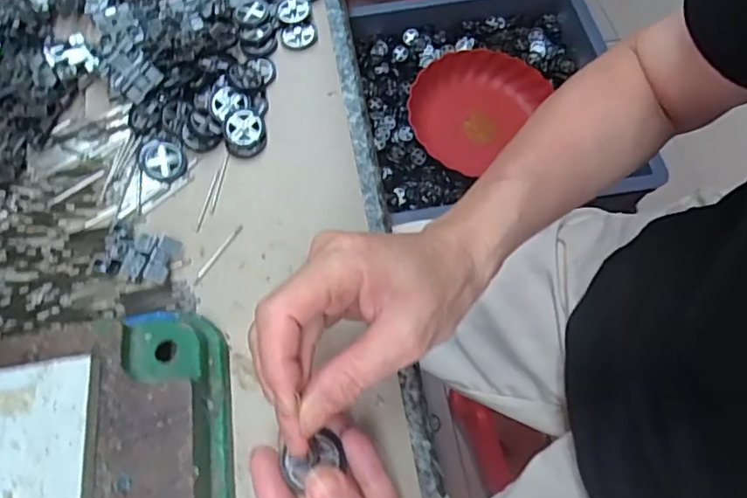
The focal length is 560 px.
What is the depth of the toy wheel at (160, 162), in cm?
36.6
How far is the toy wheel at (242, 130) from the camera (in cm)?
37.6
